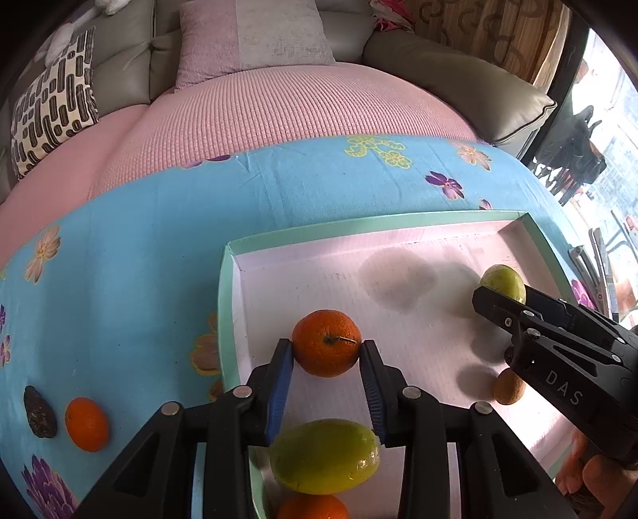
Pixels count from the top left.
Q: How far away from the viewer does pixel <213, 317> sit in centimeters?
A: 14.8cm
Q: Which one is closer to the lens, pixel <260, 256> or pixel <450, 136>, in this image?
A: pixel <260, 256>
Q: What's the distance to pixel <145, 324> from the camera position in centimeters?
A: 13.8cm
Q: Please compute the straight-line distance between pixel <265, 347> and pixel <450, 136>. (Unit: centimeters)
A: 45.6cm
Q: Pixel <263, 456> is how far from the camera in centimeters?
A: 10.4cm
